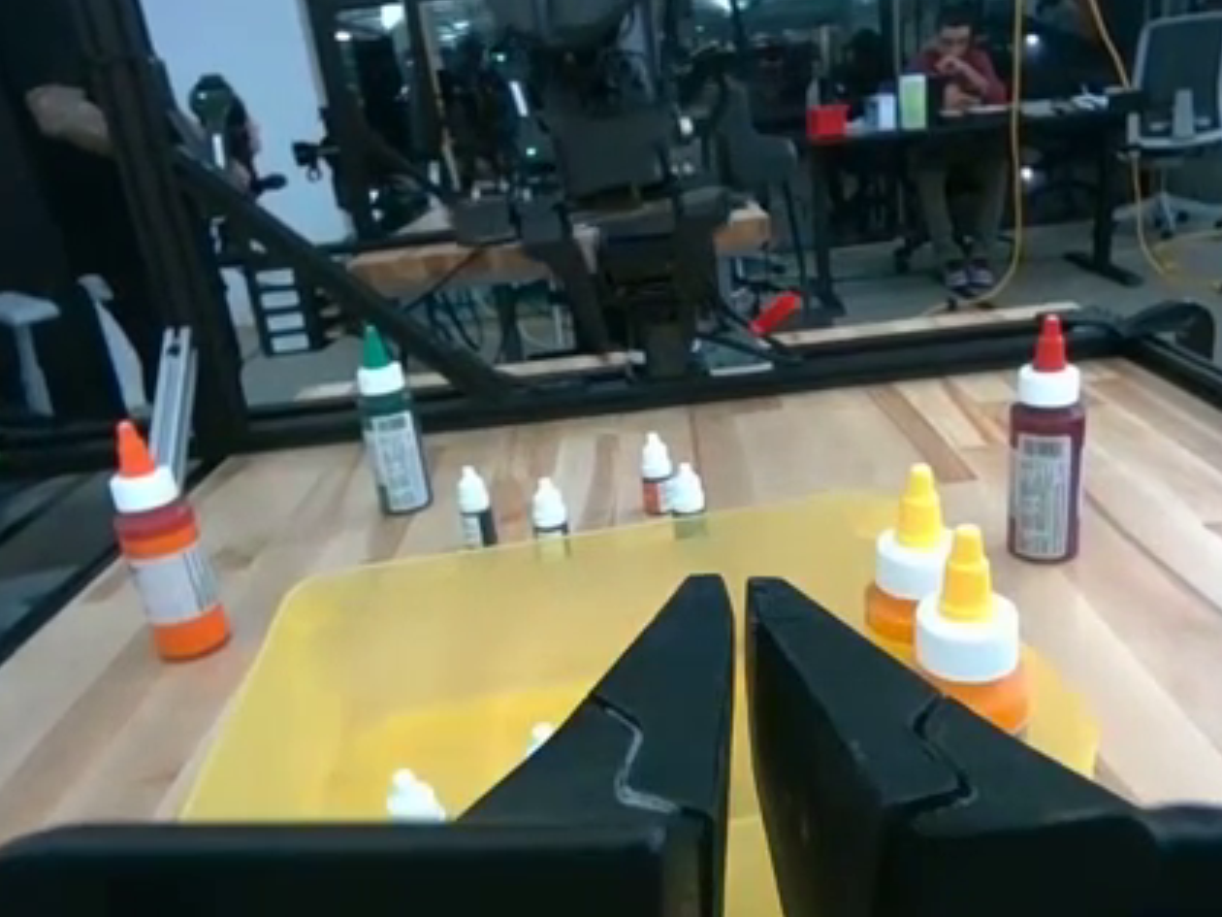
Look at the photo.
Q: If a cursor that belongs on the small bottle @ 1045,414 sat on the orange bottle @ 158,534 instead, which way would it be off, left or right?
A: Left
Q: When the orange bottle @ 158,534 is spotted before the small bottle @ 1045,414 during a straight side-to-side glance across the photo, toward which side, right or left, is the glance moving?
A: Right
